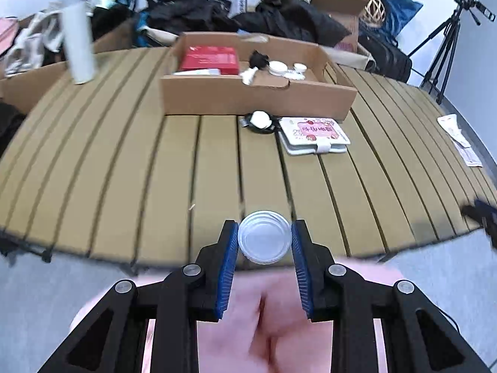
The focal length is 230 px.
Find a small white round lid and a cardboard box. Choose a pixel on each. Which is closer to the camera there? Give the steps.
Small white round lid: at (264, 232), depth ≈ 11.8 cm
Cardboard box: at (185, 95), depth ≈ 31.5 cm
Compare the depths: 11.8 < 31.5
Closer: small white round lid
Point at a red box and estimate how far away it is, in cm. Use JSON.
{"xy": [223, 58], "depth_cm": 40.5}
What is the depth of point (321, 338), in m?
0.145
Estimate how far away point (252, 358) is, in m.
0.143
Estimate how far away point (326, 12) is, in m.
0.647
